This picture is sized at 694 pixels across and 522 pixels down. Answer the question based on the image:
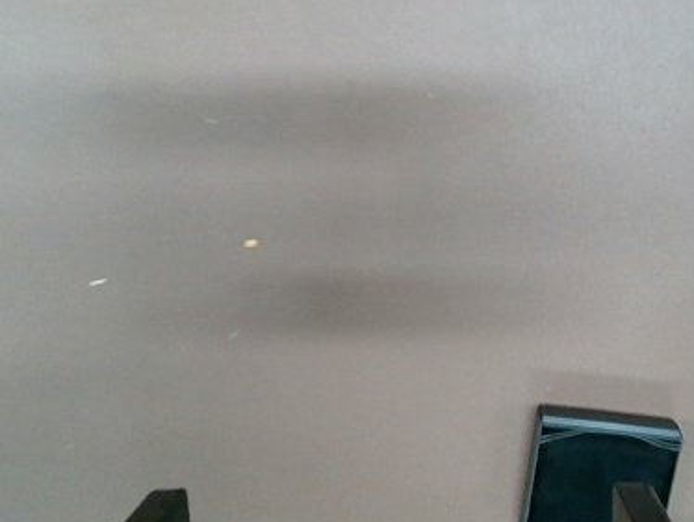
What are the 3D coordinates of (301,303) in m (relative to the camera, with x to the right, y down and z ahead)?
(-0.021, 0.021, 0.365)

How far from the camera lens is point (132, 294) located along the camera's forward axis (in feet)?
1.246

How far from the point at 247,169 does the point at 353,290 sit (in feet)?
0.253

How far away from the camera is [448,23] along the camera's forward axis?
1.031 ft

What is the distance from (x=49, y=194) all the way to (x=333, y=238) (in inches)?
5.55

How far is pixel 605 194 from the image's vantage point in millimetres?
322

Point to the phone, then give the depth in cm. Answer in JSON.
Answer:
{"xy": [581, 491], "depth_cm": 35.7}

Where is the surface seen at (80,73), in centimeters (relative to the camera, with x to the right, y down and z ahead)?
(-12.3, -8.8, 35.2)

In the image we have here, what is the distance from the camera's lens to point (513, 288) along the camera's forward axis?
1.125 feet

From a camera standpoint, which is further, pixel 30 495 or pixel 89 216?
pixel 30 495

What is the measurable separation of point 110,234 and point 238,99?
95 mm

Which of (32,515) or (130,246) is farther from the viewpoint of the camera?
(32,515)

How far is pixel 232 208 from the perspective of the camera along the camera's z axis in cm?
35.8

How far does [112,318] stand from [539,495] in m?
0.236

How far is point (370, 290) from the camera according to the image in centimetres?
35.6

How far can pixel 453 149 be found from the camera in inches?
12.98

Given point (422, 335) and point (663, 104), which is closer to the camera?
point (663, 104)

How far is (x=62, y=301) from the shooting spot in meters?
0.388
